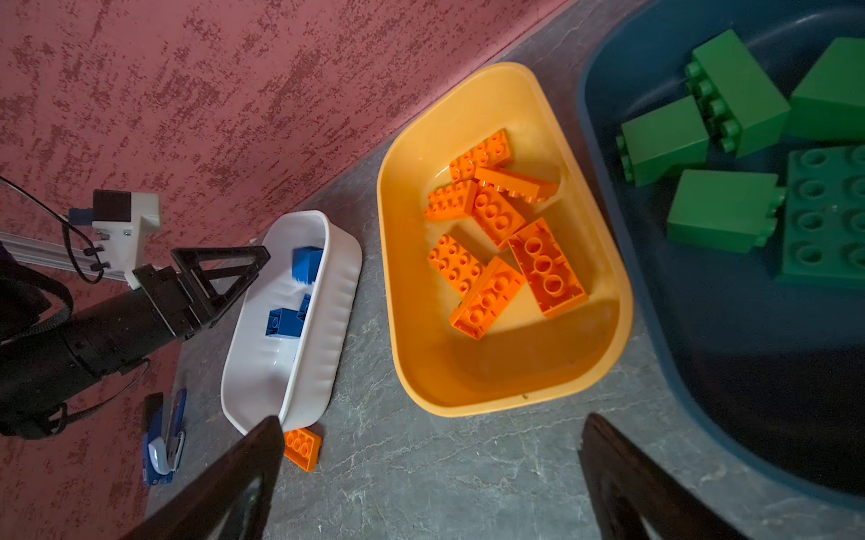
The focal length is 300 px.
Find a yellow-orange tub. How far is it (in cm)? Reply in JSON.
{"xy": [506, 374], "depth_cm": 24.0}
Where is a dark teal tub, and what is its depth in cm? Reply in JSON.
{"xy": [702, 327], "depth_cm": 17.9}
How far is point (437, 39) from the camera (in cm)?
34.9
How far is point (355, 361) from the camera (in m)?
0.352
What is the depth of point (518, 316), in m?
0.248
